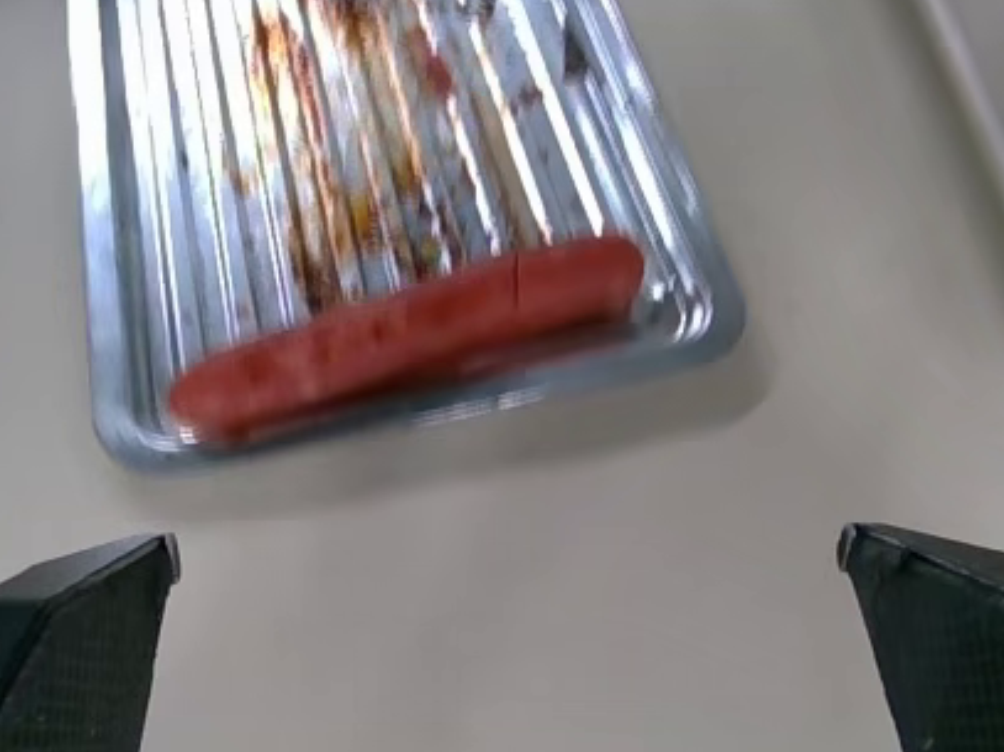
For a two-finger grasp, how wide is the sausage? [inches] 0.8
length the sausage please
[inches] 4.1
